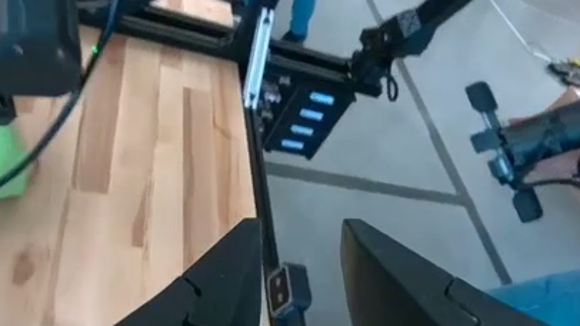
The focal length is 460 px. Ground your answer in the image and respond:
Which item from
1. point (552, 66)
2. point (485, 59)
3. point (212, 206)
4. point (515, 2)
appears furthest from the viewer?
point (515, 2)

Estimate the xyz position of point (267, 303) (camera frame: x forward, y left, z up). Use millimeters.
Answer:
(508, 25, -155)

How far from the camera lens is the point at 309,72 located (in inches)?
31.87

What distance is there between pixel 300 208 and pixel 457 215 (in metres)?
0.829

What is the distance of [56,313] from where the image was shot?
41.4cm

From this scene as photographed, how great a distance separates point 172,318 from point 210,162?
1.837ft

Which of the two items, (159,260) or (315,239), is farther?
(315,239)

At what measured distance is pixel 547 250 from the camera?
89.92 inches

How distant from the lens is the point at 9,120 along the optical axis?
1.148 feet

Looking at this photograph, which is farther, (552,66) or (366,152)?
(552,66)

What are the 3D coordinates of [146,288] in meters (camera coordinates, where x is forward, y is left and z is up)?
(0.465, 0.147, -0.128)

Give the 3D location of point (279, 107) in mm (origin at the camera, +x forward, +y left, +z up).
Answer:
(860, 21, 102)

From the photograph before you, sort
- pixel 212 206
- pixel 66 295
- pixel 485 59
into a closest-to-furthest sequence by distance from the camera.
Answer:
pixel 66 295, pixel 212 206, pixel 485 59

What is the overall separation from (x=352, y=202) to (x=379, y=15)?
163.4 centimetres

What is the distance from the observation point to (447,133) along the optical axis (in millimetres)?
2602

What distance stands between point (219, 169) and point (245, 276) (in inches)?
21.41

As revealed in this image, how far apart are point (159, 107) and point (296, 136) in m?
0.340

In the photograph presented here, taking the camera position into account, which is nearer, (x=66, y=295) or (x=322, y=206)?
(x=66, y=295)

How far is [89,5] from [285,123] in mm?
395

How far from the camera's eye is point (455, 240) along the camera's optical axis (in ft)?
6.685

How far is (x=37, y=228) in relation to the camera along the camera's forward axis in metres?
0.456

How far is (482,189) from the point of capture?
2.386 metres

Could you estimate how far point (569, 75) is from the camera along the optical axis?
3804 millimetres
